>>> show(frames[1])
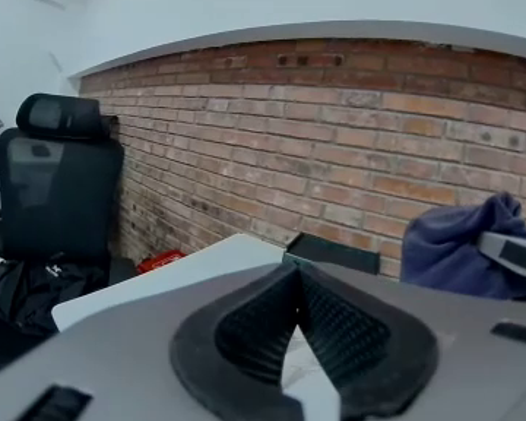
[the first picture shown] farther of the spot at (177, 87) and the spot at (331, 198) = spot at (177, 87)
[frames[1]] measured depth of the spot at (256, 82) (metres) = 0.70
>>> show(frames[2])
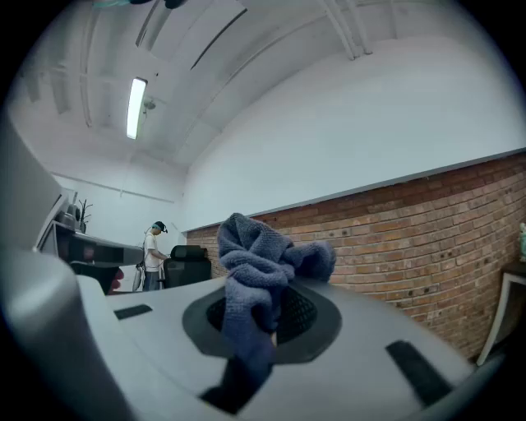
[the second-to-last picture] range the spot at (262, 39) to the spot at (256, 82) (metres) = 0.15
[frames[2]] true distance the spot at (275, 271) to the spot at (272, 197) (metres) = 0.90
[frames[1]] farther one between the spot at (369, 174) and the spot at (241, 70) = spot at (241, 70)
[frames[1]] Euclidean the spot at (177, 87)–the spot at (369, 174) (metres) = 0.93
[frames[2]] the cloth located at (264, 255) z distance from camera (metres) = 0.08
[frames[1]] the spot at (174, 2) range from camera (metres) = 0.67
